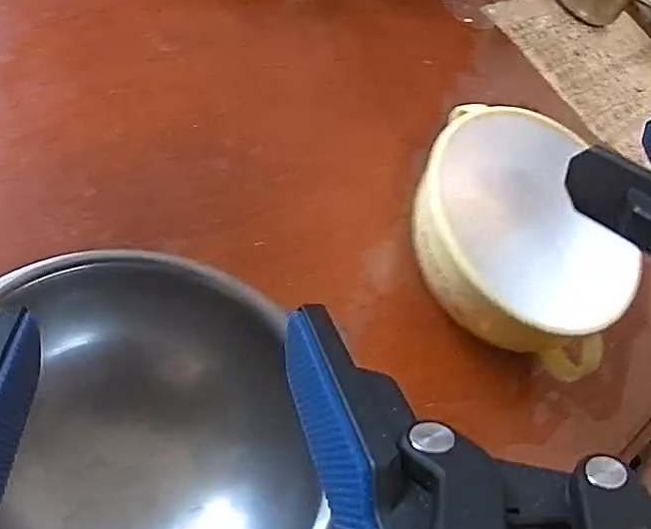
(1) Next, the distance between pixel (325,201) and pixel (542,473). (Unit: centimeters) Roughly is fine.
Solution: Approx. 21 cm.
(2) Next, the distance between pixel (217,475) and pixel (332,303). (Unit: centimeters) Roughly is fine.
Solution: Approx. 10 cm.
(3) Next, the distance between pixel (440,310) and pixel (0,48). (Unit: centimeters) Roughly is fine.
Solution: Approx. 26 cm.
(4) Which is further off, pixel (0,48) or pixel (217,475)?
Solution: Pixel (0,48).
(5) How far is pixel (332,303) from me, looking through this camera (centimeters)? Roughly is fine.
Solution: Approx. 26 cm.
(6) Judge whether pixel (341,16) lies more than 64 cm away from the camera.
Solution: No.
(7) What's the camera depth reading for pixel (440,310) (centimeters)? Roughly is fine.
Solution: Approx. 27 cm.
